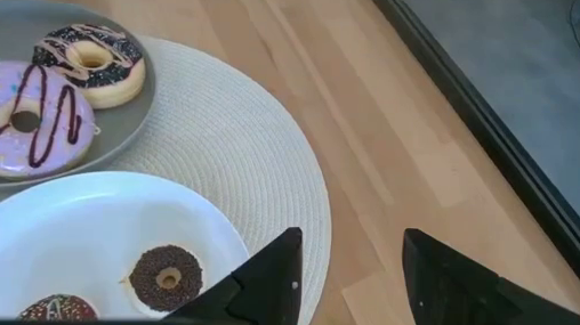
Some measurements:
For the chocolate donut at (91, 57), give the up-or-down offset from the gripper's boresight in the wrist image. Answer in cm. No need to be exact. Spell it out. up five centimetres
How far does the TCP still need to travel forward to reach the level of the chocolate donut at (91, 57)? Answer in cm. No need to be exact. Spell it out. twenty-three centimetres
How far away is the white plate at (25, 230) from the hand's fingertips? Answer in cm. No need to be exact. Spell it out. twenty-five centimetres
which direction should the robot hand go, and how much, to face the pink donut at (21, 114) straight on
Answer in cm. No need to be exact. Spell it out. left twenty-two centimetres and up one centimetre
Hey, is the grey plate at (133, 116) within 38 centimetres of your fingertips right now? Answer yes or no. yes
Where does the chocolate donut at (91, 57) sit laterally compared with the fingertips? Answer in cm. No need to be exact. Spell it out. left twenty centimetres
